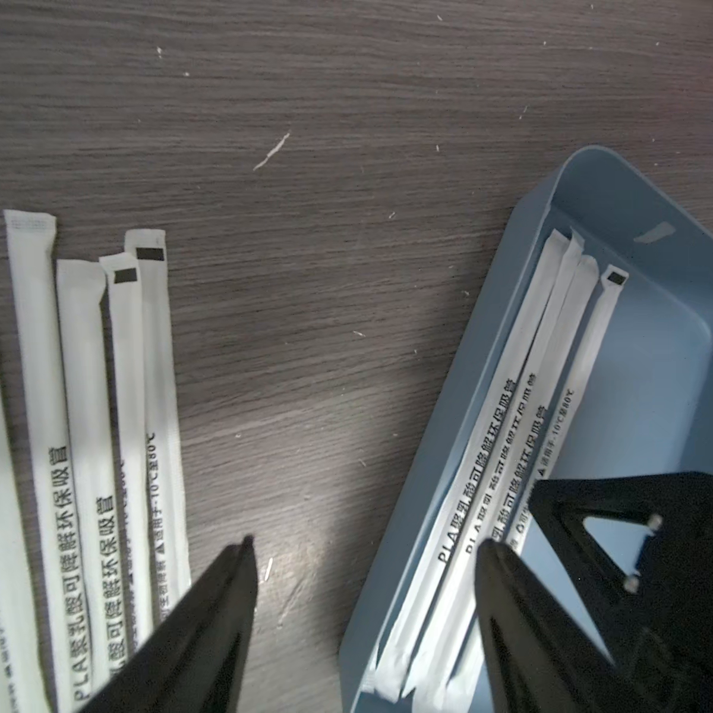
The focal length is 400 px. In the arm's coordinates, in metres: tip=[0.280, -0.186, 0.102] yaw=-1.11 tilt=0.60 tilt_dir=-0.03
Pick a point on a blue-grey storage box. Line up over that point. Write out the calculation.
Blue-grey storage box: pixel (671, 412)
Going straight down, the gripper lands at: (295, 478)
Gap right in the picture ~ 0.228 m
Gap up in the picture ~ 0.020 m
Picture right, in the arm's axes = (cos(yaw), sin(yaw)) = (cos(-1.11), sin(-1.11)) = (0.445, -0.896)
Picture up, in the arm's axes = (-sin(yaw), cos(yaw)) = (0.896, 0.445)
Move = gap right * picture right + gap up * picture up = 0.228 * (0.445, -0.896) + 0.020 * (0.896, 0.445) = (0.119, -0.195) m
New position = tip + move = (0.280, -0.186) + (0.119, -0.195) = (0.399, -0.381) m
Length of the move = sqrt(0.119**2 + (-0.195)**2) = 0.228 m
Lined up before the move (within 0.02 m)? 0.228 >= 0.02, so no
